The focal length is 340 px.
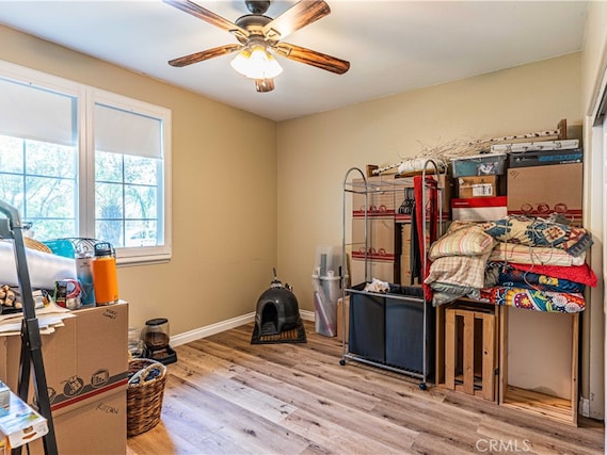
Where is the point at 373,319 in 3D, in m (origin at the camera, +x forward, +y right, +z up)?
(2.75, 0.58, -0.75)

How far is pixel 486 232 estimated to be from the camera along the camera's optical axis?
228cm

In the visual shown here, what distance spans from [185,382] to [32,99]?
2.36 meters

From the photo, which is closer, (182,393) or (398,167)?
(182,393)

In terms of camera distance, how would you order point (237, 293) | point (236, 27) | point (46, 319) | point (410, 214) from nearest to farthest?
point (46, 319) < point (236, 27) < point (410, 214) < point (237, 293)

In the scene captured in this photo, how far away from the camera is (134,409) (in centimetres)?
197

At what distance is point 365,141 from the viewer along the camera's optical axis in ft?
12.2

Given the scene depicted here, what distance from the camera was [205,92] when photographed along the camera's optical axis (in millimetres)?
3459

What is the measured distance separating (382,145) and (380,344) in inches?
79.8

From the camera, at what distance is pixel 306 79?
10.1 feet

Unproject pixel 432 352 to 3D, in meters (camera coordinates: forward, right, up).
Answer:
(2.59, 1.00, -0.96)

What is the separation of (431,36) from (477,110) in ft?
3.12

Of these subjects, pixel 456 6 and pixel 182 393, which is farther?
pixel 182 393

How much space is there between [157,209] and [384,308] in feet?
7.48

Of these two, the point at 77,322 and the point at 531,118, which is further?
the point at 531,118

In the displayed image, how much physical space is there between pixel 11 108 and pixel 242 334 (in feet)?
9.00

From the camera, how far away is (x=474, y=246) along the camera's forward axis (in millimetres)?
2149

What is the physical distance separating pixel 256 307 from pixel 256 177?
157cm

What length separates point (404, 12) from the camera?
6.85 ft

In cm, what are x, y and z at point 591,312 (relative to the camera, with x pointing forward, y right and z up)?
(207, 179, -53)

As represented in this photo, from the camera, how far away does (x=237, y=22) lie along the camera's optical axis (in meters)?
2.07

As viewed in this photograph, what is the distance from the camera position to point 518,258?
2.18 m

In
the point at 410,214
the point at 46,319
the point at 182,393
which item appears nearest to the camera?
the point at 46,319
